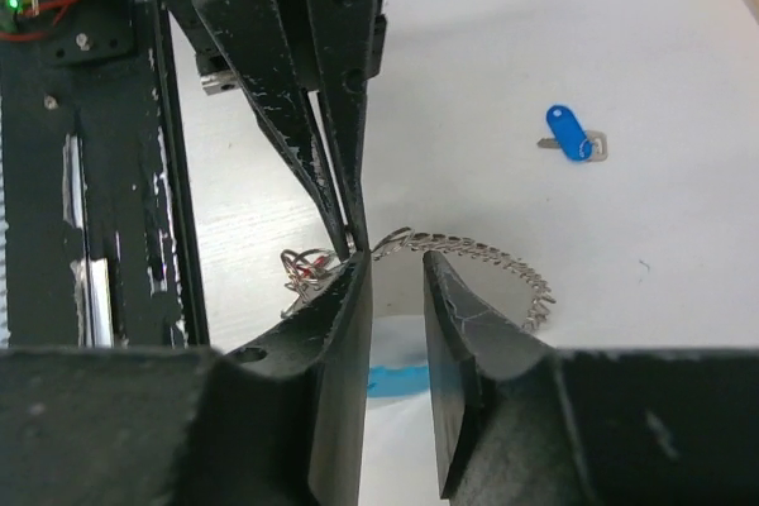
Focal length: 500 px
[request] Is the end effector's horizontal position to the left of the silver key seen at <597, 138>? True or false?
[reply] True
[request] Should the gripper move to the right or to the left in order to pull away from the blue tag seen at <569, 133>?
[reply] Left
